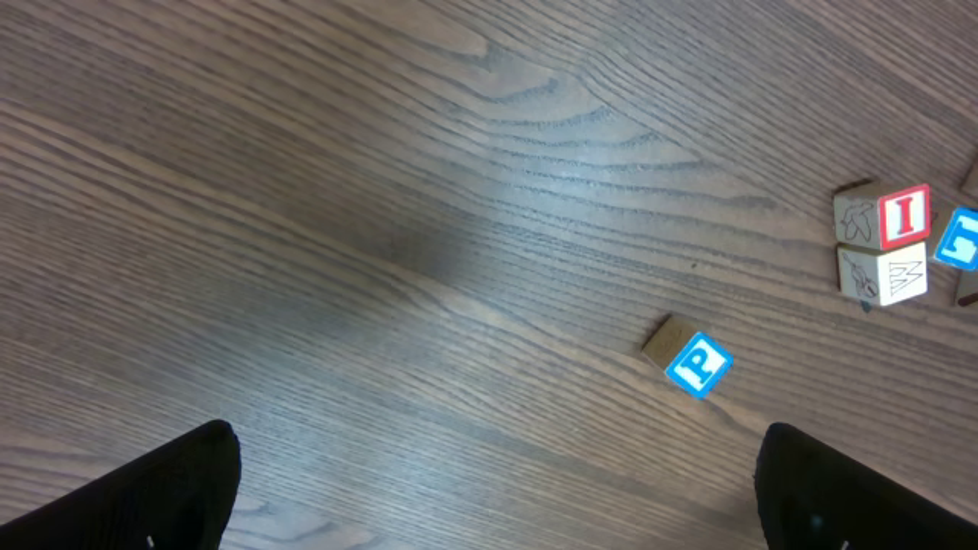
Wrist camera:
| distance from fingertips to the cream-faced block at (880, 275) | 28.4 cm |
